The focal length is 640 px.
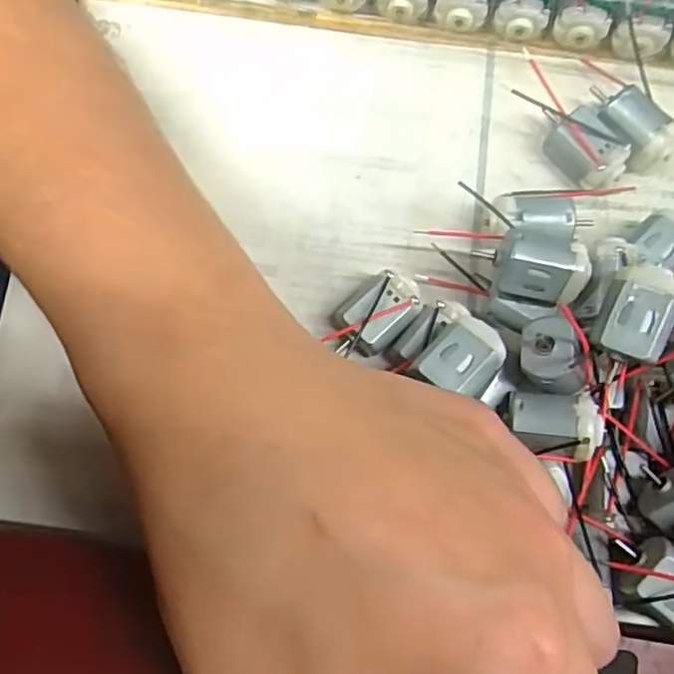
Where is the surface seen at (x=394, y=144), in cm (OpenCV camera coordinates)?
(2.1, -7.1, 23.5)

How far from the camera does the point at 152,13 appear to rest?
0.245m

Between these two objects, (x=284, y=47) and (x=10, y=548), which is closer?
(x=10, y=548)

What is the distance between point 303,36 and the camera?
0.804ft

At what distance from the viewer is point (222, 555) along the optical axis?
0.116m

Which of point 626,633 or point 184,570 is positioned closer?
point 184,570

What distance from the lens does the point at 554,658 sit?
112 mm

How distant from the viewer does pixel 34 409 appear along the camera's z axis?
0.211 metres

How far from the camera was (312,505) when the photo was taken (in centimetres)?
11.8

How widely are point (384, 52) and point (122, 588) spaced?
20.3 cm

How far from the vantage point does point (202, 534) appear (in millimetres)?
118

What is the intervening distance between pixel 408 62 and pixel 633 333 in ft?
0.437

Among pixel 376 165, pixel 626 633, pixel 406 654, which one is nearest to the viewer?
pixel 406 654

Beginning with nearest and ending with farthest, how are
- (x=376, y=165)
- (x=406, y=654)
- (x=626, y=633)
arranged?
(x=406, y=654) → (x=626, y=633) → (x=376, y=165)

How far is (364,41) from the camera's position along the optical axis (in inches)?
9.58

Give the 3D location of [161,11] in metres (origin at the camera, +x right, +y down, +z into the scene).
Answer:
(-0.068, -0.125, 0.245)

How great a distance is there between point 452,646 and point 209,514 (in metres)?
0.048

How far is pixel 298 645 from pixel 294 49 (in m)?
0.209

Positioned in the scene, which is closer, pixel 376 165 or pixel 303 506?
pixel 303 506

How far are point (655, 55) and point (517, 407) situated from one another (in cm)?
15.3

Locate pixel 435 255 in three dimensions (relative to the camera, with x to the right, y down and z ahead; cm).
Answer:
(3.5, -2.9, 22.7)

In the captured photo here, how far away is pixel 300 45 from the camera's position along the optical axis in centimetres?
24.4

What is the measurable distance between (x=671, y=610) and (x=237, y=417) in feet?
0.440
